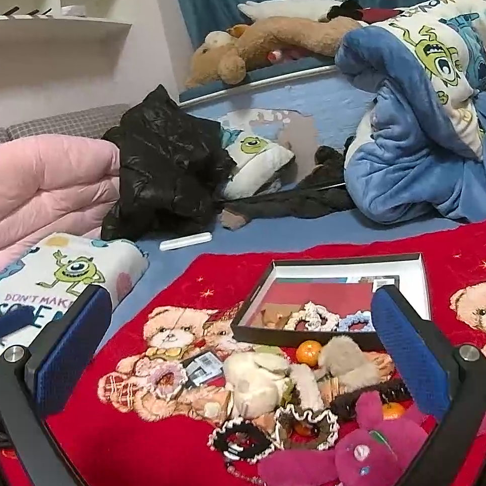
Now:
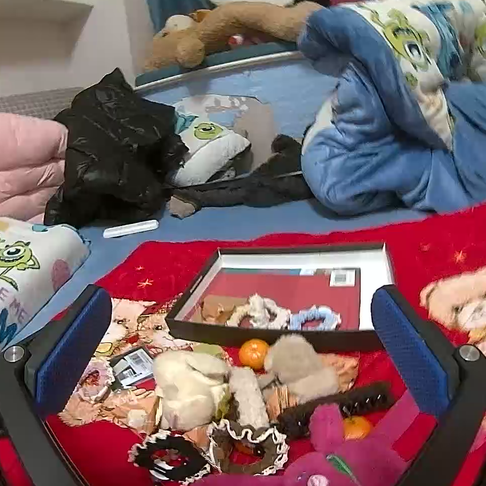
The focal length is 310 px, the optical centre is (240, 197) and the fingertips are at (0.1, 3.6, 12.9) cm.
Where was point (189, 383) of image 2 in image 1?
[258, 378]
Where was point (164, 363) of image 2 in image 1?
[234, 363]
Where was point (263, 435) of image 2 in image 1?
[320, 416]
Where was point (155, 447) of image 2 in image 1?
[231, 431]
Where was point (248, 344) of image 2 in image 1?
[304, 345]
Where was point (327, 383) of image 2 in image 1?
[369, 375]
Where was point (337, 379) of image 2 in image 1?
[378, 372]
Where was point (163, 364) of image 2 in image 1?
[233, 364]
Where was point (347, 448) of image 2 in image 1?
[384, 425]
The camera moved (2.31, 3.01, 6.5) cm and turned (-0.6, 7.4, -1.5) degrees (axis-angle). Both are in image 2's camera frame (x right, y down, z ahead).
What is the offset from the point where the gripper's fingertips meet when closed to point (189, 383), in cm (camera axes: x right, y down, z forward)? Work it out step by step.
Same point in image 1: (258, 378)
Lens distortion: too large to triangulate
Depth by eye ≈ 26.3 cm
Right of the camera ≈ -5.1 cm
Down from the camera ≈ 18.4 cm
Offset = (right, down, depth) - fingertips = (-5.1, 18.4, 26.3) - (0.1, 3.6, 12.9) = (-5.2, 14.8, 13.4) cm
Would the fingertips close on that exact spot? no
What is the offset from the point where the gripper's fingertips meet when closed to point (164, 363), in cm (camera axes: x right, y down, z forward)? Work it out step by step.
Same point in image 1: (234, 363)
Lens distortion: too large to triangulate
Depth by eye ≈ 29.9 cm
Right of the camera ≈ -8.4 cm
Down from the camera ≈ 18.4 cm
Offset = (right, down, depth) - fingertips = (-8.4, 18.4, 29.9) - (0.1, 3.6, 12.9) = (-8.5, 14.8, 17.0) cm
Would the fingertips close on that exact spot? no
